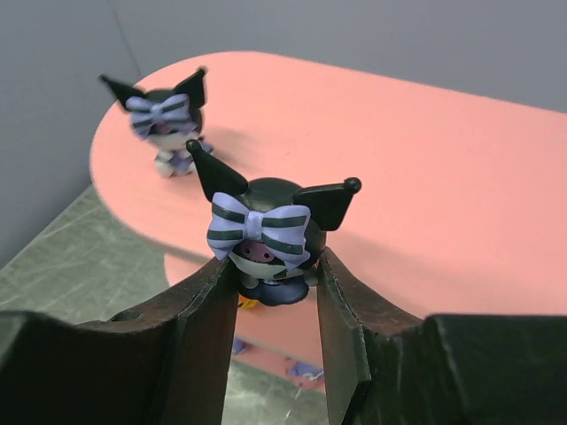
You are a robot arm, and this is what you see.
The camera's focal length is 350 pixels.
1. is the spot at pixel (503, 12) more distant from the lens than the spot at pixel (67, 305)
no
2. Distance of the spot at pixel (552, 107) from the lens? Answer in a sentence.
The spot at pixel (552, 107) is at a depth of 15.6 in.
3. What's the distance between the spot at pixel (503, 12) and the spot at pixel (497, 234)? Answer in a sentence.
The real-world distance between the spot at pixel (503, 12) and the spot at pixel (497, 234) is approximately 11.2 in.
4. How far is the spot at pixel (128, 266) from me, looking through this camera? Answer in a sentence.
Along the camera's viewing axis, the spot at pixel (128, 266) is 22.3 in out.
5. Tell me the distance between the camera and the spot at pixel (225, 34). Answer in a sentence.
The spot at pixel (225, 34) has a depth from the camera of 21.1 in.
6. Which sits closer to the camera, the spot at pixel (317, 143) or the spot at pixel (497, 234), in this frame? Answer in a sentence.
From the camera's viewpoint, the closer of the spot at pixel (317, 143) and the spot at pixel (497, 234) is the spot at pixel (497, 234).
